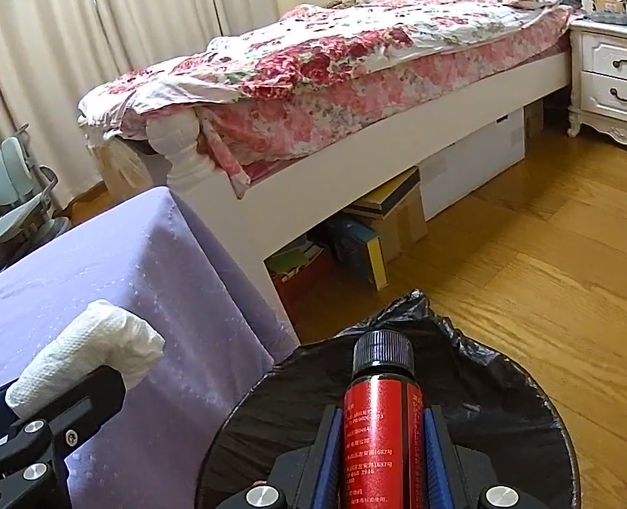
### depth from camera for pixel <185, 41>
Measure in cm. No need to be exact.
It's roughly 271cm from the lens.

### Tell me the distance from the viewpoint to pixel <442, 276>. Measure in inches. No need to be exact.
Around 41in.

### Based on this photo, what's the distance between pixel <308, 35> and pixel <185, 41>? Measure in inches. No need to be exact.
approx 91in

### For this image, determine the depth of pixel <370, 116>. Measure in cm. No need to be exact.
Around 93cm.

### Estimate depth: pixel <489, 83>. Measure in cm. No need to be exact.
114cm.

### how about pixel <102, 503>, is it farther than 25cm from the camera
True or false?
False

